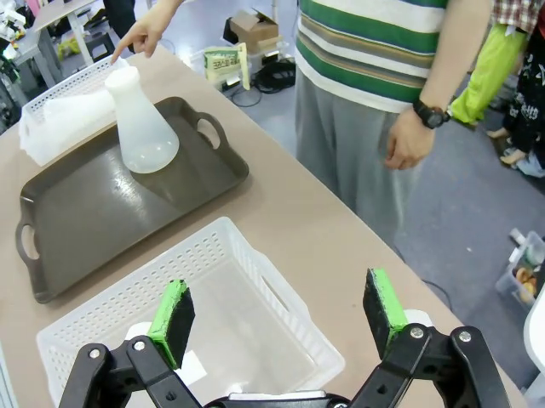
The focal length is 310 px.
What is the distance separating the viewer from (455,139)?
167.7 centimetres

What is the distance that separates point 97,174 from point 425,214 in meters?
1.39

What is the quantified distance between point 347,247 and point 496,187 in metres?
1.60

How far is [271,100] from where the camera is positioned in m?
1.98

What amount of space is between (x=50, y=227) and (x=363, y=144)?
0.63 metres

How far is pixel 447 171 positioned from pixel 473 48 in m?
1.35

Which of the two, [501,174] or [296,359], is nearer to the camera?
[296,359]

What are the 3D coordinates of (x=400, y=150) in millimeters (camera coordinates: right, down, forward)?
(207, -99, 466)

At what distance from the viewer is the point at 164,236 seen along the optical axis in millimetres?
431

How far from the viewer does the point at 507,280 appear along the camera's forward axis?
3.514ft

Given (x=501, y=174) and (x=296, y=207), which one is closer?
(x=296, y=207)

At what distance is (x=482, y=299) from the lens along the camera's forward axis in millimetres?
1134

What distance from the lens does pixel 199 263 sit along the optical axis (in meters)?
0.38

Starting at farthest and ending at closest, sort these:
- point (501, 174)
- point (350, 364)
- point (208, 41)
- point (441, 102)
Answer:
point (208, 41), point (501, 174), point (441, 102), point (350, 364)

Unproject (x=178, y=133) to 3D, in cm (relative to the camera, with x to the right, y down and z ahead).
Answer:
(-17.8, -14.7, 55.1)

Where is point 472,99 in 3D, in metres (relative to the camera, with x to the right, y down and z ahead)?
(1.245, -0.694, 1.560)

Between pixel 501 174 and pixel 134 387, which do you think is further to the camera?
pixel 501 174

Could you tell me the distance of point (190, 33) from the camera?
270.5cm

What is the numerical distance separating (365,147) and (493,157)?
1557 mm

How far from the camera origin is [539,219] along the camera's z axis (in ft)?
4.34

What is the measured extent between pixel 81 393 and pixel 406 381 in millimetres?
89

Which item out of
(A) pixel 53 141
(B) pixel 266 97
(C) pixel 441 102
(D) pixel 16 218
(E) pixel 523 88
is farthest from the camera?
(B) pixel 266 97

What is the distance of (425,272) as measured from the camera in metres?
1.23
